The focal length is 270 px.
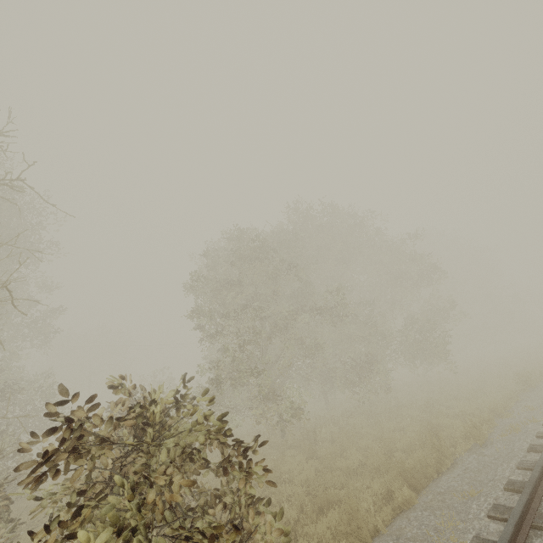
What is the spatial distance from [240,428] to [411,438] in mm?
12572

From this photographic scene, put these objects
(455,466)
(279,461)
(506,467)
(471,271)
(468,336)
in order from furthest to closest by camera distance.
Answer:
1. (471,271)
2. (468,336)
3. (279,461)
4. (455,466)
5. (506,467)

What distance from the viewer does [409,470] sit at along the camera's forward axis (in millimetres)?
6527

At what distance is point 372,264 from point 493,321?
24.7 meters

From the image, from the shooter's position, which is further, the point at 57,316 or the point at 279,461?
the point at 57,316

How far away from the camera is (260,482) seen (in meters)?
3.69

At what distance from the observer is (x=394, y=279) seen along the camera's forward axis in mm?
19219

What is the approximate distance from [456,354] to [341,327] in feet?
76.4

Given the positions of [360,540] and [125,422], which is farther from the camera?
[360,540]

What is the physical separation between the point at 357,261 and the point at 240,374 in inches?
647

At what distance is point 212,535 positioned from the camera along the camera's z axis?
2936 millimetres

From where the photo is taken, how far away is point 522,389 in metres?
12.2

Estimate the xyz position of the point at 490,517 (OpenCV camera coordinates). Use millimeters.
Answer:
(3402, 3810, 4211)

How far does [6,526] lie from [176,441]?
199 inches

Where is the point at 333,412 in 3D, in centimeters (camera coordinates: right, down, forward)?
(369, 837, 1608)

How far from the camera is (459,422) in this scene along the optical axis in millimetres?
9258

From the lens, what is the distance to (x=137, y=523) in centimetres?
254

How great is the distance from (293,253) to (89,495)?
43.0ft

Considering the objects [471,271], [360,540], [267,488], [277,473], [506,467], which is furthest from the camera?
[471,271]

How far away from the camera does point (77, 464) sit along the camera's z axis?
2947 mm

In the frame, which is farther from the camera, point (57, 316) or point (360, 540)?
point (57, 316)
